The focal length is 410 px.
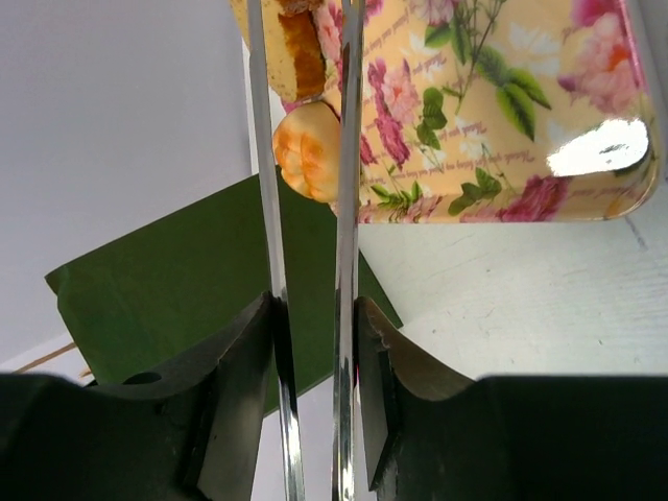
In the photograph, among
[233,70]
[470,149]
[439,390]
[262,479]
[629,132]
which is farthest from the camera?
[262,479]

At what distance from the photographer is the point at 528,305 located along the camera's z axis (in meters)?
0.221

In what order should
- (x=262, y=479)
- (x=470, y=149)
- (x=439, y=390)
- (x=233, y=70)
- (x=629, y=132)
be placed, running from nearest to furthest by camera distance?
(x=439, y=390)
(x=629, y=132)
(x=470, y=149)
(x=233, y=70)
(x=262, y=479)

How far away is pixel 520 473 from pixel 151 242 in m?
0.393

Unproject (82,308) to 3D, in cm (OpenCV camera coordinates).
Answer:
(-21.9, 4.5, 35.3)

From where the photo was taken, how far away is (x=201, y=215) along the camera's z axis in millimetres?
394

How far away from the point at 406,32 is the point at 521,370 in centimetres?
20.8

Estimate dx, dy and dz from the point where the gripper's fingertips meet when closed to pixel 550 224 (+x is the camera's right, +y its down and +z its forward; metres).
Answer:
(0.102, -0.031, 0.030)

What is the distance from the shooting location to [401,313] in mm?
410

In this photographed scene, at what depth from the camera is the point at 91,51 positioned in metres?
0.369

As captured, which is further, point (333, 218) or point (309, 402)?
point (309, 402)

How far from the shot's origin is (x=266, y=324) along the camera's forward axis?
0.130 meters

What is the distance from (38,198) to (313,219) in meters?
0.368

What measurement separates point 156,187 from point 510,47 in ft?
1.978

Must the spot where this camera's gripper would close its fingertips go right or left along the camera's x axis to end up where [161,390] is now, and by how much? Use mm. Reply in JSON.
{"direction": "left", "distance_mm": 20}

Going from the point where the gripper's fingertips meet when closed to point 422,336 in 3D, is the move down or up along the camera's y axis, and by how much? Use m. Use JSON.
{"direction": "down", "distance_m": 0.060}

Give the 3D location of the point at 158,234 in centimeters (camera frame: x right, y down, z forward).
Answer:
(-16.5, -2.1, 38.1)

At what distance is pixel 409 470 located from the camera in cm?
6.5

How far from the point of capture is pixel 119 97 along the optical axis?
0.436m

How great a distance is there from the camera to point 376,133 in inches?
10.55

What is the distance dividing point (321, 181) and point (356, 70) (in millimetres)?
184

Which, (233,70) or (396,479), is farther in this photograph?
(233,70)

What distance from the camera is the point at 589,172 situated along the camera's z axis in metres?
0.147

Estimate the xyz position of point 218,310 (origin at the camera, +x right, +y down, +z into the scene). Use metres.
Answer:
(-0.107, 0.050, 0.380)

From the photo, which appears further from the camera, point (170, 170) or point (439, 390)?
point (170, 170)

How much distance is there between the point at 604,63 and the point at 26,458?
16.2cm

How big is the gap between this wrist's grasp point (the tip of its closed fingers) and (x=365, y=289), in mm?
287
